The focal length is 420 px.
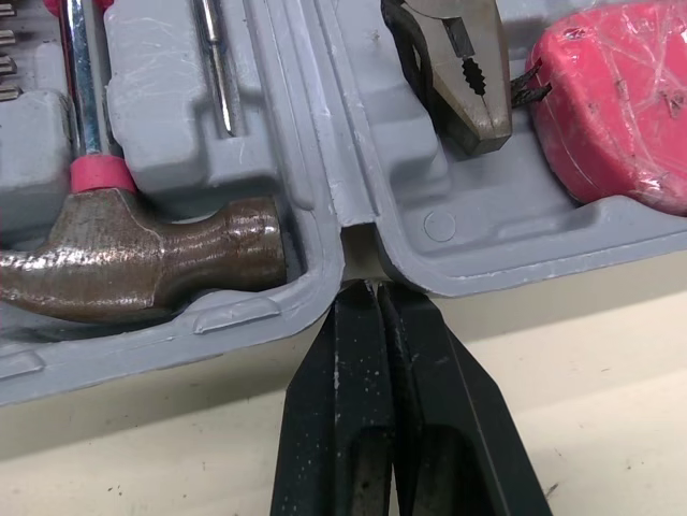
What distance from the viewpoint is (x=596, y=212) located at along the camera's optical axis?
0.095 meters

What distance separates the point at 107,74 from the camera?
95mm

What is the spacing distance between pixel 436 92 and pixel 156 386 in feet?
0.311

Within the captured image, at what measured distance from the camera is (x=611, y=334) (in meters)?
0.109

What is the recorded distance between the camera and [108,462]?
9.1 cm

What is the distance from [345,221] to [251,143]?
31 millimetres

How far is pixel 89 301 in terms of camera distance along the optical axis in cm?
7.7

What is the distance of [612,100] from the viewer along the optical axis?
9.7 cm

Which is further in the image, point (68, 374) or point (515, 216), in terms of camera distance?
point (515, 216)

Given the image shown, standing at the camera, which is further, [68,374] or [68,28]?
[68,28]

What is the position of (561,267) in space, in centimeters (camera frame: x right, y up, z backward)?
(4.5, -0.1, -8.6)

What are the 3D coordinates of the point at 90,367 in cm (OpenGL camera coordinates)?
(-4.4, -1.8, -7.3)

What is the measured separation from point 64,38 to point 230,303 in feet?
0.251

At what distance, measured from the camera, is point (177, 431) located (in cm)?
9.4

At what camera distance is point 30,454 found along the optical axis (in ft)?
0.296

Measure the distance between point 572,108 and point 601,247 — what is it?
0.035 meters

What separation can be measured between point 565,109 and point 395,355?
0.073 m

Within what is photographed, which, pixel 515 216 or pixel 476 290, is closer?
pixel 476 290

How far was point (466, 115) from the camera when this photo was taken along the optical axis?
0.096m

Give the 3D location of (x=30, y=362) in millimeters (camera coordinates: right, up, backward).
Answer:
(-54, -17, -72)

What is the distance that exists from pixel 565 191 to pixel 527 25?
46 millimetres
